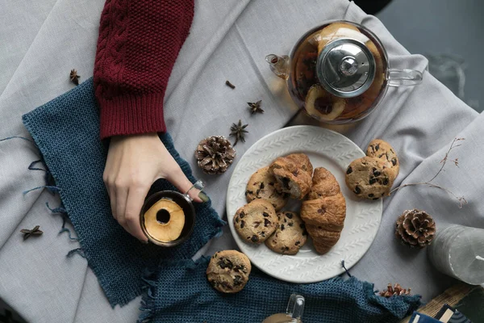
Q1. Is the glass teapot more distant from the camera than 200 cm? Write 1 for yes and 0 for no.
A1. 0

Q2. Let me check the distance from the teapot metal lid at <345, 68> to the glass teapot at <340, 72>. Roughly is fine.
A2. 1 cm.

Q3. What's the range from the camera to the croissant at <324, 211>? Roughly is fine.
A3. 105 cm.

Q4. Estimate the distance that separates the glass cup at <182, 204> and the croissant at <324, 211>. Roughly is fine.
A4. 20 cm.

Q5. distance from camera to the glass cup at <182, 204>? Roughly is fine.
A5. 104 cm.

